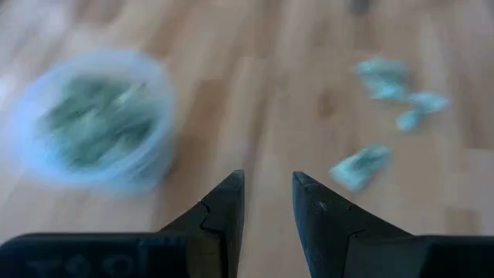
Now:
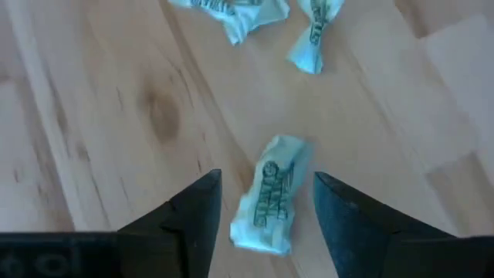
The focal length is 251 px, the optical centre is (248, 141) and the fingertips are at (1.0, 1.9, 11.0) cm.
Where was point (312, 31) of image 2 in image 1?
[415, 113]
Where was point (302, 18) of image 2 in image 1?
[411, 106]
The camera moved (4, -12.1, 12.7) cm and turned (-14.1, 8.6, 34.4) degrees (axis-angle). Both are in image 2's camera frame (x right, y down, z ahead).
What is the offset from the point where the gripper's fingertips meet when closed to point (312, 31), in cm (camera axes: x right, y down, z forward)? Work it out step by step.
In image 1: (415, 113)
Lens distortion: small
Without the rotation = (415, 113) rotated by (14.1, -8.6, -34.4) degrees = (318, -28)
Disparity in y = -28 − 31 = -59 px
Pixels from centre = -28 − 141 = -169 px
Depth = (focal length × move down − pixels from centre × move ahead) ÷ disparity = (251 × (-12.1) − (-169) × 12.7) ÷ (-59) = (-3037.1 − (-2146.3)) ÷ (-59) = -890.8 ÷ (-59) = 15.1 cm
Right of the camera = (x − centre x) × depth ÷ focal length = (312 − 248) × 15.1 ÷ 251 = 3.9 cm
Down from the camera = (y − centre y) × depth ÷ focal length = (31 − 141) × 15.1 ÷ 251 = -6.6 cm
From the fingertips = (right, down, depth) − fingertips = (3.9, -6.6, 15.1) − (1.0, 1.9, 11.0) = (2.9, -8.5, 4.1) cm
If I closed now, would that point be between the fingertips? no
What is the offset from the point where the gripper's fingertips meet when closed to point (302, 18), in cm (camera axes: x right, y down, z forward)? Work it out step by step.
In image 1: (411, 106)
Lens distortion: small
Without the rotation = (411, 106) rotated by (14.1, -8.6, -34.4) degrees = (311, -33)
Disparity in y = -33 − 18 = -51 px
Pixels from centre = -33 − 141 = -174 px
Depth = (focal length × move down − pixels from centre × move ahead) ÷ disparity = (251 × (-12.1) − (-174) × 12.7) ÷ (-51) = (-3037.1 − (-2209.8)) ÷ (-51) = -827.3 ÷ (-51) = 16.2 cm
Right of the camera = (x − centre x) × depth ÷ focal length = (302 − 248) × 16.2 ÷ 251 = 3.5 cm
Down from the camera = (y − centre y) × depth ÷ focal length = (18 − 141) × 16.2 ÷ 251 = -7.9 cm
From the fingertips = (right, down, depth) − fingertips = (3.5, -7.9, 16.2) − (1.0, 1.9, 11.0) = (2.5, -9.8, 5.2) cm
If I closed now, would that point be between the fingertips? no
